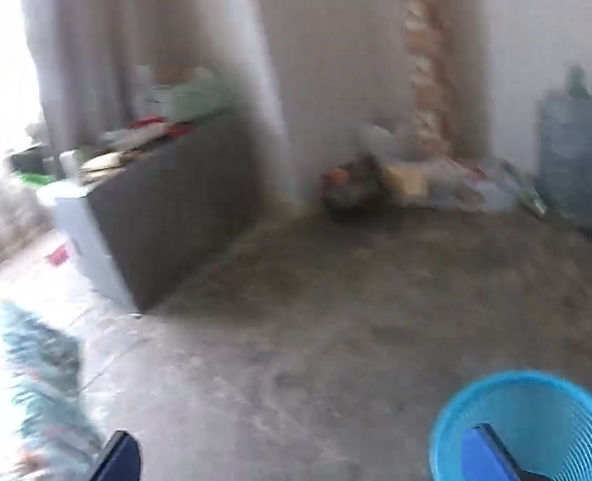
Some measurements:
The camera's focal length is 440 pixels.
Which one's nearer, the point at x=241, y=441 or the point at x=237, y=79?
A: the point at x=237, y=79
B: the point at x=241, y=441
B
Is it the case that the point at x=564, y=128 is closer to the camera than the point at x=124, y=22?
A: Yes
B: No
A
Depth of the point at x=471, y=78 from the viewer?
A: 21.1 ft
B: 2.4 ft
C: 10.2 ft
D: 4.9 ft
D
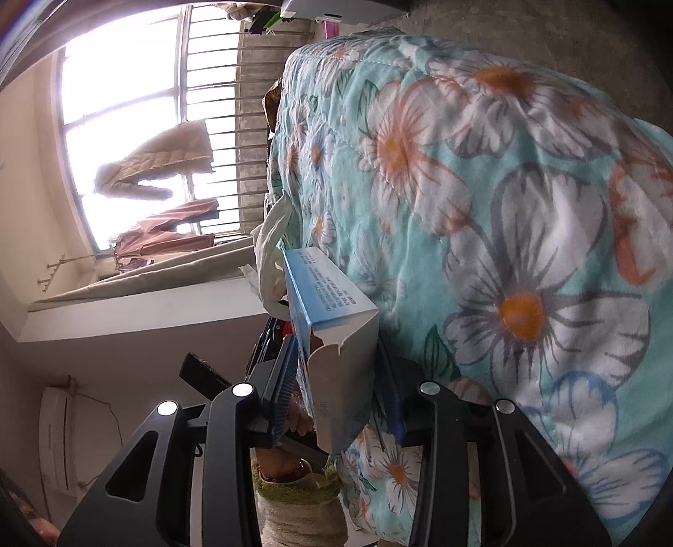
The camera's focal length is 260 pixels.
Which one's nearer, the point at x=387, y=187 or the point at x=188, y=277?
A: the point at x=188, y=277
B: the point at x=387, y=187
B
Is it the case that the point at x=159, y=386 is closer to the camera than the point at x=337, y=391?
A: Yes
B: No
B
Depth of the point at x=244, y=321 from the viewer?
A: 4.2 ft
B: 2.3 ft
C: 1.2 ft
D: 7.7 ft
A
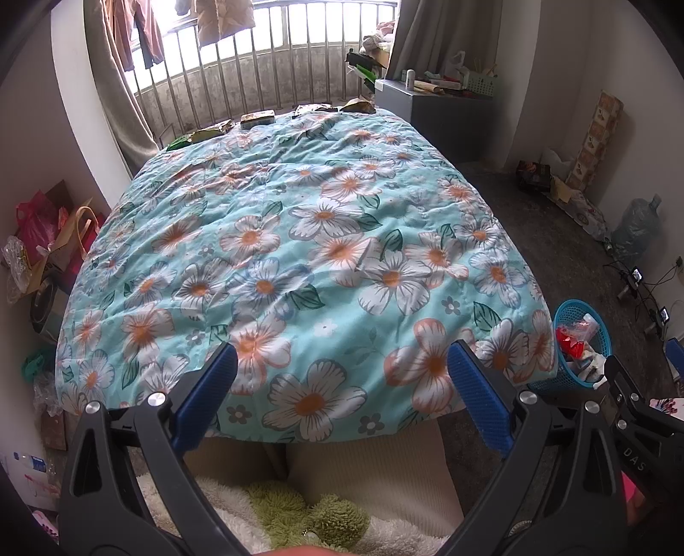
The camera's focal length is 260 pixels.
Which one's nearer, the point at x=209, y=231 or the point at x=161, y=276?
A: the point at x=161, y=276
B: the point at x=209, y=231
A
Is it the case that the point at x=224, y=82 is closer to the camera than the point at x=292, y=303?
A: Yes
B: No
B
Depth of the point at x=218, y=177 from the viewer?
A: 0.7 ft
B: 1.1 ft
B
